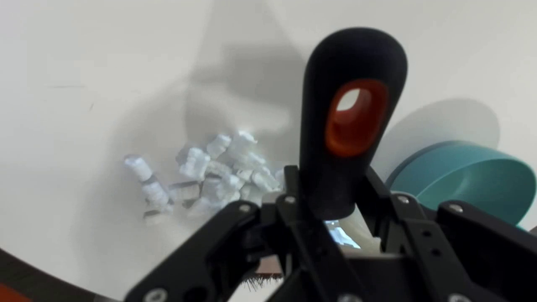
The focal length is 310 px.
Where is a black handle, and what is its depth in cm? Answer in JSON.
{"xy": [357, 61], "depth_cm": 10.5}
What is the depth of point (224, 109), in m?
0.31
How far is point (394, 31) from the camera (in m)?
0.29
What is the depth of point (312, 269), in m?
0.08
